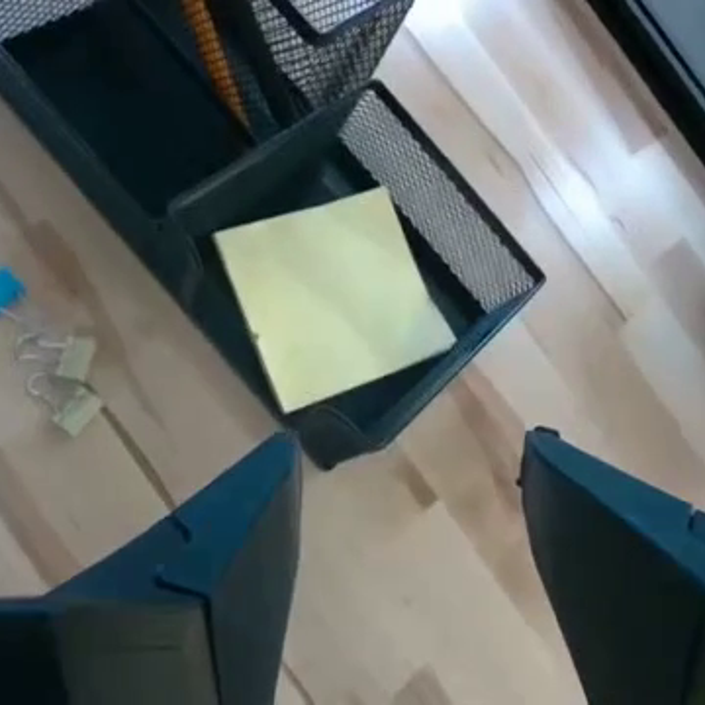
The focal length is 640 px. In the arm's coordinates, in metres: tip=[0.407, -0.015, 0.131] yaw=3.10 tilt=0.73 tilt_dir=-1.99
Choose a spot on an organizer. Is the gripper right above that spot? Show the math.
Organizer: at (91, 65)
Going straight down, the gripper lands at: (275, 509)
Offset right in the image ≈ -0.085 m
Offset up in the image ≈ 0.171 m
Image right, in the arm's axes = (cos(yaw), sin(yaw)) = (cos(3.10), sin(3.10)) = (-0.999, 0.042)
Image up, in the arm's axes = (-sin(yaw), cos(yaw)) = (-0.042, -0.999)
Move = offset right * image right + offset up * image up = -0.085 * (-0.999, 0.042) + 0.171 * (-0.042, -0.999) = (0.078, -0.174) m
Goal = tip + move = (0.407, -0.015) + (0.078, -0.174) = (0.485, -0.189) m
Distance to move = sqrt(0.078^2 + (-0.174)^2) = 0.191 m
Lined up (within 0.02 m)? 0.191 >= 0.02, so no
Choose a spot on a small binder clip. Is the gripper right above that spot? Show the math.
Small binder clip: at (75, 404)
Going straight down, the gripper lands at: (275, 509)
Offset right in the image ≈ -0.072 m
Offset up in the image ≈ 0.033 m
Image right, in the arm's axes = (cos(yaw), sin(yaw)) = (cos(3.10), sin(3.10)) = (-0.999, 0.042)
Image up, in the arm's axes = (-sin(yaw), cos(yaw)) = (-0.042, -0.999)
Move = offset right * image right + offset up * image up = -0.072 * (-0.999, 0.042) + 0.033 * (-0.042, -0.999) = (0.071, -0.036) m
Goal = tip + move = (0.407, -0.015) + (0.071, -0.036) = (0.478, -0.051) m
Distance to move = sqrt(0.071^2 + (-0.036)^2) = 0.080 m
Lined up (within 0.02 m)? 0.080 >= 0.02, so no
